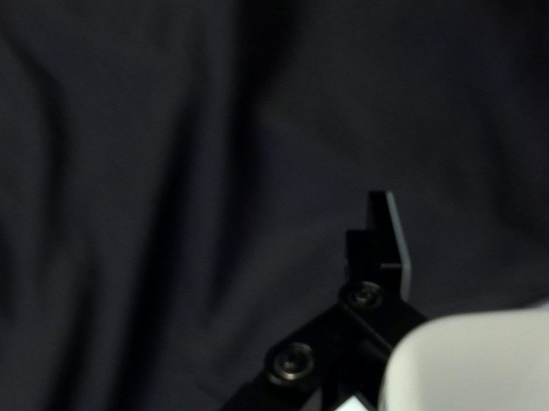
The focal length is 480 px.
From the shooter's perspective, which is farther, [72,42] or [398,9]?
[72,42]

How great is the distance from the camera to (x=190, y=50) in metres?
0.27

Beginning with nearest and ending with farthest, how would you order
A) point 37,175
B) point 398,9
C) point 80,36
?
point 398,9
point 80,36
point 37,175

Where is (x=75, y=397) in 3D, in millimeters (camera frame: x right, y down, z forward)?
(-142, 139, 363)

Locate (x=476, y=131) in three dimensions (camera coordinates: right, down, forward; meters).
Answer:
(0.108, -0.040, 0.245)

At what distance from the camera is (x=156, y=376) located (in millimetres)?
351

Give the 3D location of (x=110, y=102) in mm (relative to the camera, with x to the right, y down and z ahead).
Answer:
(-97, -62, 297)

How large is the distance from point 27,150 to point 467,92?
270 millimetres

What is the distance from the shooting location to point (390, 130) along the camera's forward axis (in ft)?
0.84

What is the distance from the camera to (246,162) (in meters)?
0.28

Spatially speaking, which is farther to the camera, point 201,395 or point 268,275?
point 201,395

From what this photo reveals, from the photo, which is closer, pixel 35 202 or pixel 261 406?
pixel 261 406

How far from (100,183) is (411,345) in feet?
0.91

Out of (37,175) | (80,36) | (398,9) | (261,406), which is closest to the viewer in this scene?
(261,406)

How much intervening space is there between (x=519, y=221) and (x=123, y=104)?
239mm

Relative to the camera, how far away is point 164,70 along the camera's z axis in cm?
28.0

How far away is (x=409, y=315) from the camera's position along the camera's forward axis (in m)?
0.10

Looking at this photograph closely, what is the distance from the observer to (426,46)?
0.24 metres

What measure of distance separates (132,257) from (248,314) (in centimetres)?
8.3

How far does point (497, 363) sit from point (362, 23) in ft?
0.71

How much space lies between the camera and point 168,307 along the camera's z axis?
33.1cm

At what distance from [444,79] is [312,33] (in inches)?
2.92

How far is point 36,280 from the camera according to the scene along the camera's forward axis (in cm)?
34.7
